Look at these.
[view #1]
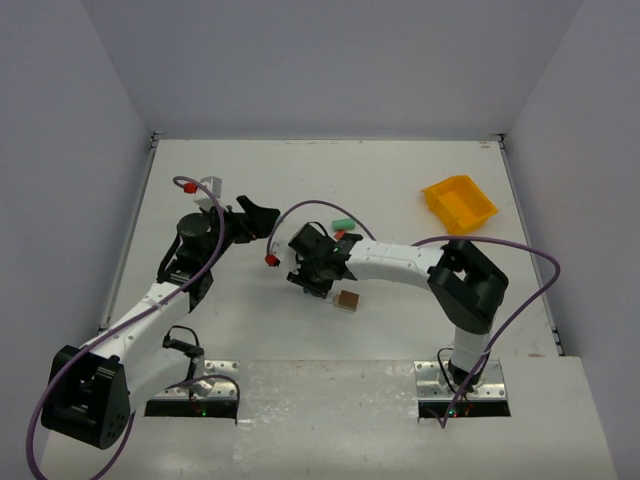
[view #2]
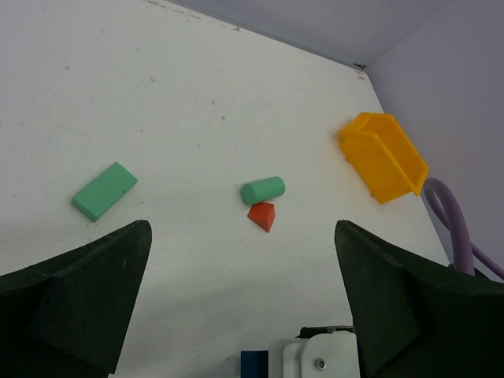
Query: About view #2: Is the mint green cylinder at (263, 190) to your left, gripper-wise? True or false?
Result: False.
